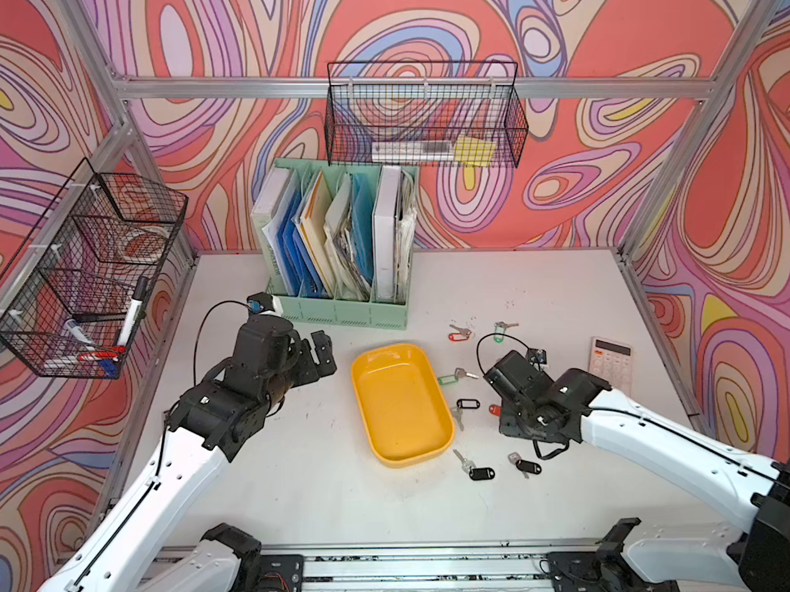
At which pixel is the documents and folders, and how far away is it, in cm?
(327, 236), 94.7 cm
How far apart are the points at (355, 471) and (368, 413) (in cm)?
11.6
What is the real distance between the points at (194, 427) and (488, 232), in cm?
93.1
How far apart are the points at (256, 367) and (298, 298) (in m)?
0.494
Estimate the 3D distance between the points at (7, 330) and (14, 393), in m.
0.125
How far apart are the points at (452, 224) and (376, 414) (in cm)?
54.5
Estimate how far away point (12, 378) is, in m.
0.692
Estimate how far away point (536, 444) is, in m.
0.706
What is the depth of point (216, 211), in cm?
116.7
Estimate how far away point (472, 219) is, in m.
1.198
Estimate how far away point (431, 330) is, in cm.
107.9
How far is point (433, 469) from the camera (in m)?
0.869
